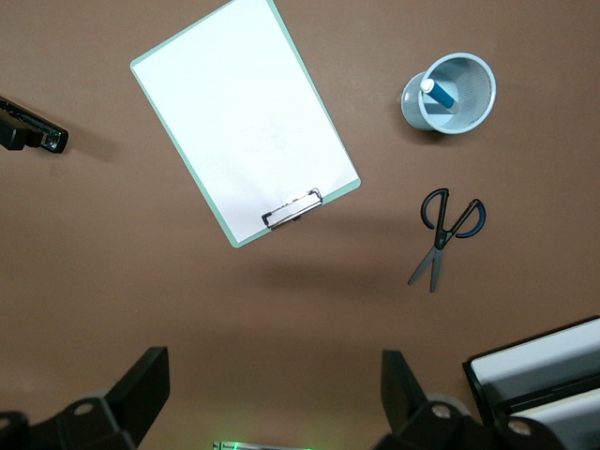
distance from the spot at (53, 201) to the blue marker at pixel (440, 94) is roughly 23.0in
A straight line from the spot at (447, 388) to the spot at (310, 188) would be 16.1in long.
Comparing the blue marker at pixel (440, 94) with the spot at (53, 201), the nearer to the camera is the blue marker at pixel (440, 94).
Measured from the camera, the spot at (165, 261) is 22.9in away.
In this image, the depth of the spot at (310, 188) is roughly 21.4in.
Of the spot at (457, 311) and the spot at (492, 97), the one nearer the lens is the spot at (492, 97).
